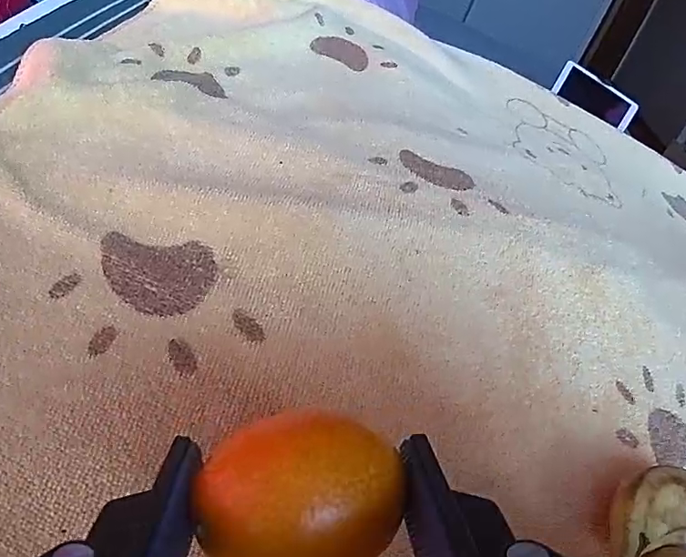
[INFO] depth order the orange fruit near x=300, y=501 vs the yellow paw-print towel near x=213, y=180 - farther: The yellow paw-print towel.
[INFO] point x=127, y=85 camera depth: 24.3 cm.
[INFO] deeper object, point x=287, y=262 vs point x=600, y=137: Point x=600, y=137.
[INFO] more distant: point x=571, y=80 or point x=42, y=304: Point x=571, y=80.
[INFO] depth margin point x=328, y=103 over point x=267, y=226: 9.8 cm.
